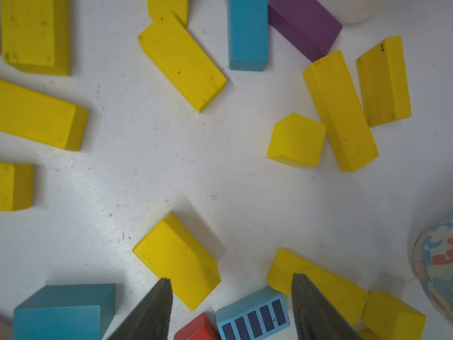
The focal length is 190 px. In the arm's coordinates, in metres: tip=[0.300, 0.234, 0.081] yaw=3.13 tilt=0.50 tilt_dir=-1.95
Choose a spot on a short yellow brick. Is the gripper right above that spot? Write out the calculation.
Short yellow brick: at (170, 252)
Going straight down, the gripper lands at: (206, 238)
Offset right in the picture ~ -0.030 m
Offset up in the picture ~ -0.001 m
Picture right, in the arm's axes = (cos(yaw), sin(yaw)) = (cos(3.13), sin(3.13)) = (-1.000, 0.012)
Picture up, in the arm's axes = (-sin(yaw), cos(yaw)) = (-0.012, -1.000)
Move = offset right * picture right + offset up * picture up = -0.030 * (-1.000, 0.012) + (-0.001) * (-0.012, -1.000) = (0.030, 0.001) m
Goal = tip + move = (0.300, 0.234) + (0.030, 0.001) = (0.330, 0.235) m
Distance to move = sqrt(0.030**2 + 0.001**2) = 0.030 m
Lined up (within 0.02 m)? 0.030 >= 0.02, so no
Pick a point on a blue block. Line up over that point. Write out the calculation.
Blue block: at (66, 312)
Going straight down, the gripper lands at: (206, 238)
Offset right in the picture ~ -0.098 m
Offset up in the picture ~ -0.034 m
Picture right, in the arm's axes = (cos(yaw), sin(yaw)) = (cos(3.13), sin(3.13)) = (-1.000, 0.012)
Picture up, in the arm's axes = (-sin(yaw), cos(yaw)) = (-0.012, -1.000)
Move = offset right * picture right + offset up * picture up = -0.098 * (-1.000, 0.012) + (-0.034) * (-0.012, -1.000) = (0.098, 0.033) m
Goal = tip + move = (0.300, 0.234) + (0.098, 0.033) = (0.398, 0.267) m
Distance to move = sqrt(0.098**2 + 0.033**2) = 0.103 m
Already lined up (within 0.02 m)? 0.103 >= 0.02, so no
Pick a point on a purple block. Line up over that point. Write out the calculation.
Purple block: at (300, 19)
Going straight down, the gripper lands at: (206, 238)
Offset right in the picture ~ 0.074 m
Offset up in the picture ~ 0.172 m
Picture right, in the arm's axes = (cos(yaw), sin(yaw)) = (cos(3.13), sin(3.13)) = (-1.000, 0.012)
Picture up, in the arm's axes = (-sin(yaw), cos(yaw)) = (-0.012, -1.000)
Move = offset right * picture right + offset up * picture up = 0.074 * (-1.000, 0.012) + 0.172 * (-0.012, -1.000) = (-0.076, -0.171) m
Goal = tip + move = (0.300, 0.234) + (-0.076, -0.171) = (0.224, 0.063) m
Distance to move = sqrt((-0.076)**2 + (-0.171)**2) = 0.187 m
Already lined up (within 0.02 m)? 0.187 >= 0.02, so no
